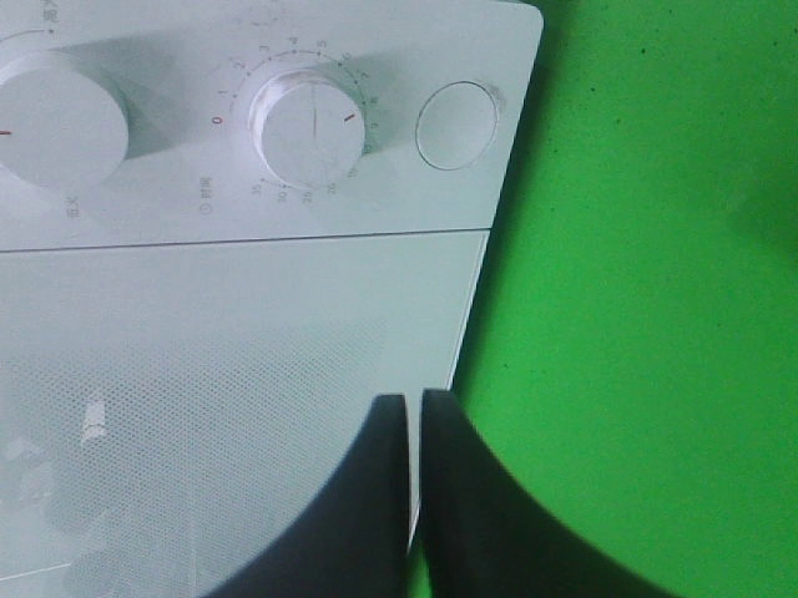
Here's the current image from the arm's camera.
- the knob at (309, 121) aperture needed: 35 mm.
- the knob at (309, 121) distance from viewpoint: 200 mm.
- range the knob at (309, 121) to the button at (456, 123): 63 mm.
- the button at (456, 123) width: 34 mm.
